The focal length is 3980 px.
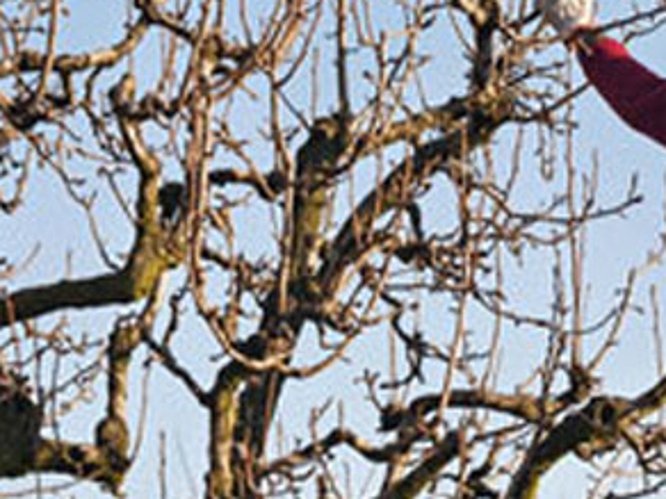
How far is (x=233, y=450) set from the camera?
54.3ft

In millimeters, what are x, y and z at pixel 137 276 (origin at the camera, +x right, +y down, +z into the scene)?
(-834, 117, 17044)

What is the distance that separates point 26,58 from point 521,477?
9.02ft

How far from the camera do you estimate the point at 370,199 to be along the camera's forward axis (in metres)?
16.8

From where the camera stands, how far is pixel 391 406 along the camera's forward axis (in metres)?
16.5

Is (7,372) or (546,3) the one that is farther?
(7,372)

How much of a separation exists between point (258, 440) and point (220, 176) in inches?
46.8

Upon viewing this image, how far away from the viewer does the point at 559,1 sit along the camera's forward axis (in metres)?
10.5

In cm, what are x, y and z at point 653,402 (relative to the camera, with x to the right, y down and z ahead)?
(127, 60, 1572)

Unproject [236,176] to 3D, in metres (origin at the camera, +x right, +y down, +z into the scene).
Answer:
(-0.41, -0.31, 16.91)

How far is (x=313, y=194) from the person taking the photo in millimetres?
17011

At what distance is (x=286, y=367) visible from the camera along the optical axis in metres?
15.4

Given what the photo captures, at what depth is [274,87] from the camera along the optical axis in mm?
14751

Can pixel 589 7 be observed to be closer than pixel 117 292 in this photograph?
Yes

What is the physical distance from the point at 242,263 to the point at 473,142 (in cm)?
112

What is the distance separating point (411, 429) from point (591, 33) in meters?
6.16

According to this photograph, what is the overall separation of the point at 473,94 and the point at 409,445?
4.90 feet

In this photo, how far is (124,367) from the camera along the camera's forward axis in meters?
17.4

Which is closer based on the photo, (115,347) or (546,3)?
(546,3)

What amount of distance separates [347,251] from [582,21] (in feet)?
20.4

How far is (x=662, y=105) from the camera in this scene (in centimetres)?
956
